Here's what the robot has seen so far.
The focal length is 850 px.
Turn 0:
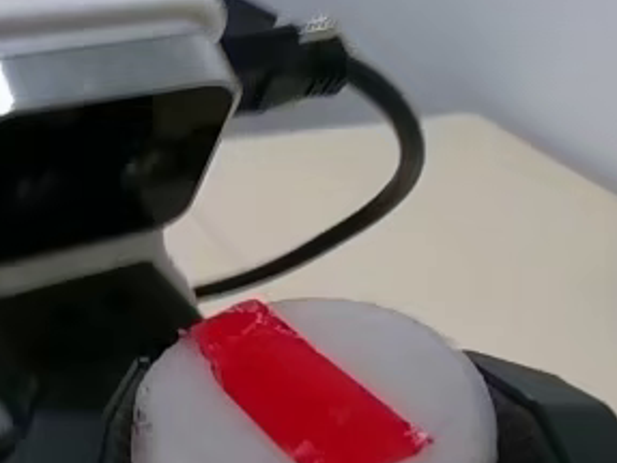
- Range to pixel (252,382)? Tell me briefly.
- Estimated at 0.087m.
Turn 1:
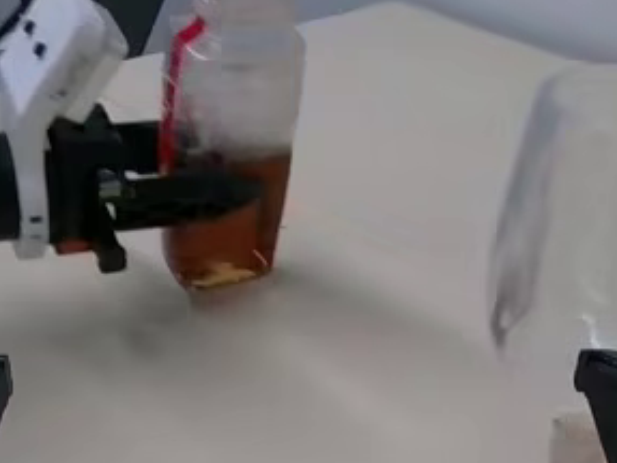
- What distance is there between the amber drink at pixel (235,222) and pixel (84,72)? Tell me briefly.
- That's roughly 0.108m.
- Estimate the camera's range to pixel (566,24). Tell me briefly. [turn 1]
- It's roughly 0.745m from the lens.
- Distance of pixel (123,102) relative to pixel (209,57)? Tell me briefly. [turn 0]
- Around 0.014m.
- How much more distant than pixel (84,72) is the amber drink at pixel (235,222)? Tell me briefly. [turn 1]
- 0.078m, approximately.
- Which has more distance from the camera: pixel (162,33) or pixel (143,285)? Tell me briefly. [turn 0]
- Pixel (143,285), by depth.
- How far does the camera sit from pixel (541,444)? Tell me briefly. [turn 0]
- It's roughly 0.077m from the lens.
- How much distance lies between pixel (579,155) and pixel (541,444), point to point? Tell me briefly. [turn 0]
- Somewhere around 0.730m.
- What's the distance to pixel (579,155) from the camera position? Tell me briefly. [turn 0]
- I'd say 0.769m.
